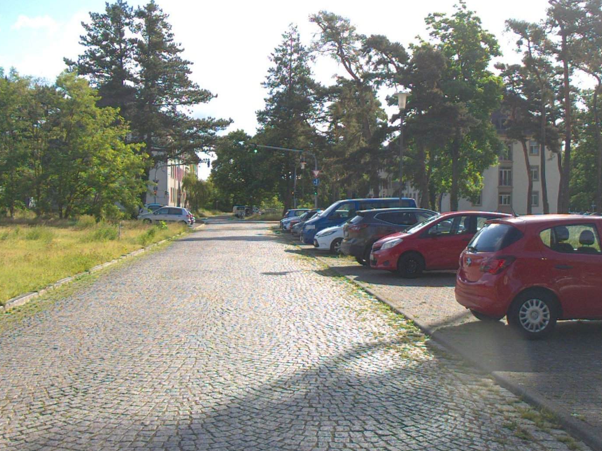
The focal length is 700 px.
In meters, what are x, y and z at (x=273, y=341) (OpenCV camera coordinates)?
(-0.31, 1.23, 7.85)

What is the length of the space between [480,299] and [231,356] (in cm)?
360

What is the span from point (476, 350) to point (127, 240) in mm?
20771

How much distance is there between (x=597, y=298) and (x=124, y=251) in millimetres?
16283

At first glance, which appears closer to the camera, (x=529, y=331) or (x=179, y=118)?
(x=529, y=331)

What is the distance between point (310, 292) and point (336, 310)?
90.1 inches

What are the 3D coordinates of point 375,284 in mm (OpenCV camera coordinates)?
(1554, 1164, 14718)

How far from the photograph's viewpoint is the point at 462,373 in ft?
22.5

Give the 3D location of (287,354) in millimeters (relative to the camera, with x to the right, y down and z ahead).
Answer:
(-140, 1245, 7115)

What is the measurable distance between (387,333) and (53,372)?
13.6 feet

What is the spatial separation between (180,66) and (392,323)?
214 ft

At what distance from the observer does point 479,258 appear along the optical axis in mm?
9291

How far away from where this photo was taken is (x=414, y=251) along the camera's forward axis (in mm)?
16356

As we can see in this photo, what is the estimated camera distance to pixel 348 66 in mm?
71582

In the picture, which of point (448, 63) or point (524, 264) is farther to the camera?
point (448, 63)

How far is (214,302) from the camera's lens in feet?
36.4

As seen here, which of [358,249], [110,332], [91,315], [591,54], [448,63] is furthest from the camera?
[448,63]

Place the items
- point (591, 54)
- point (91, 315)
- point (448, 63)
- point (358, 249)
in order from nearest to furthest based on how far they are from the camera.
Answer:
point (91, 315) < point (358, 249) < point (591, 54) < point (448, 63)

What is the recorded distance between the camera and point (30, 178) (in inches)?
1760

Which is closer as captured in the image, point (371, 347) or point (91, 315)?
point (371, 347)

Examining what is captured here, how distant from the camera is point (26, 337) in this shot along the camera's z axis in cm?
840

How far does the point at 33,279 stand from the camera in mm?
13410

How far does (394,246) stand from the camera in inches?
645
